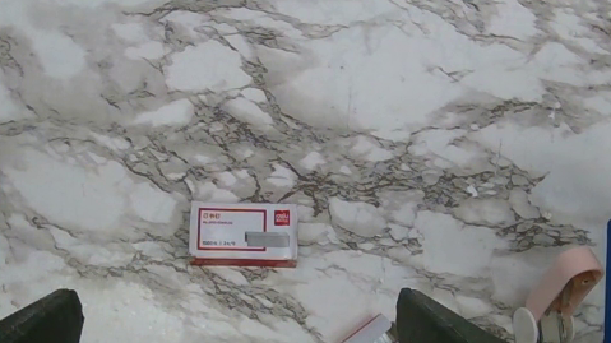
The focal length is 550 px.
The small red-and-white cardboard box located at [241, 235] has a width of 1.6in.
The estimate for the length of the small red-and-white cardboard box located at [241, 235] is 2.6in.
